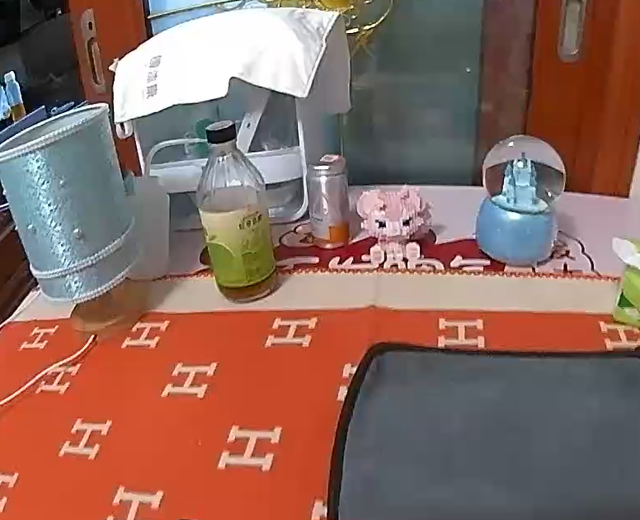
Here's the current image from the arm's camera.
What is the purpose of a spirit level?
A spirit level is used to check whether a surface is perfectly horizontal or vertical.
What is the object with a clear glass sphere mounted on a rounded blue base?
It is a snow globe.
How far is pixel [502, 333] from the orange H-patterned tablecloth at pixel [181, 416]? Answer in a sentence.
As the crow flies, pixel [502, 333] to the orange H-patterned tablecloth at pixel [181, 416] is 32.8 cm.
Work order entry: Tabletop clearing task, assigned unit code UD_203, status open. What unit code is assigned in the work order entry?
UD_203
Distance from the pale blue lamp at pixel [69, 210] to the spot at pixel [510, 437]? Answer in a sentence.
From the spot at pixel [510, 437] to the pale blue lamp at pixel [69, 210] it is 46.9 cm.
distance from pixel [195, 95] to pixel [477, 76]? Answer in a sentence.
Taking depth into account, pixel [195, 95] and pixel [477, 76] are 44.3 cm apart.
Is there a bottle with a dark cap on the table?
Yes, a bottle with a dark cap is standing on the table.
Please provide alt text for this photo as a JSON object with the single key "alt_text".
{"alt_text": "A table with a patterned orange cloth, a dark grey mat, and assorted household items arranged along the back."}
